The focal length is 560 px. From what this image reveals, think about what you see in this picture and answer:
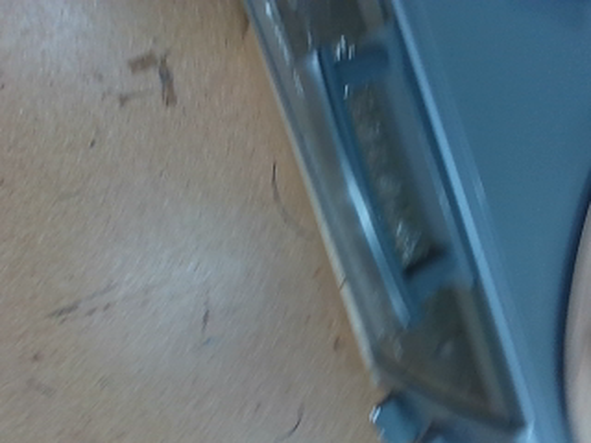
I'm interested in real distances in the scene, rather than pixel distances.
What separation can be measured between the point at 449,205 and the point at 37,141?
0.35 meters

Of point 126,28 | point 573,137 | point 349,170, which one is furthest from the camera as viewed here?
point 126,28

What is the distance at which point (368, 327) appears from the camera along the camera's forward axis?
0.46 meters

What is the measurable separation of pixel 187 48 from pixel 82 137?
0.378 feet

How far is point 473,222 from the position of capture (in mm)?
284

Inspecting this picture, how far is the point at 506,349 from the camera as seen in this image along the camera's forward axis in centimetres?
29.4

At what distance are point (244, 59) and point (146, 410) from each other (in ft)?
1.06

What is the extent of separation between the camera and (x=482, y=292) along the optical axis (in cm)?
29.2

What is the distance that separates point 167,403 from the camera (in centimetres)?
51.0

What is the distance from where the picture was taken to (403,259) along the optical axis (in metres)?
0.29

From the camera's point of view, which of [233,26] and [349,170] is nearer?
[349,170]

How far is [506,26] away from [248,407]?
1.297 feet

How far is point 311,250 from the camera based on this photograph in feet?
1.71

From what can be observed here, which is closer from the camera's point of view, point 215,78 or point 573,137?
point 573,137

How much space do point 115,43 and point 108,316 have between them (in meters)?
0.23

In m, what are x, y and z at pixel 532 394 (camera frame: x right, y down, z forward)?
(0.119, 0.091, 0.296)

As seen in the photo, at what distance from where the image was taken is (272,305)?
1.704 ft

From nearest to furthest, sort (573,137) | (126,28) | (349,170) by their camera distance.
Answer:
(349,170)
(573,137)
(126,28)

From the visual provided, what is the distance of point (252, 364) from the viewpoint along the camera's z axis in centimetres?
52.1

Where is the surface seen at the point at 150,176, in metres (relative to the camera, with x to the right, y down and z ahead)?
(-0.132, -0.037, 0.487)

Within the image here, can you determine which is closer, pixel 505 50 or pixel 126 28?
pixel 505 50

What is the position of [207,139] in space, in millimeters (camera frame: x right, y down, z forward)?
(-84, -70, 493)

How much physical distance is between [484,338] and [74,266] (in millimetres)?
343
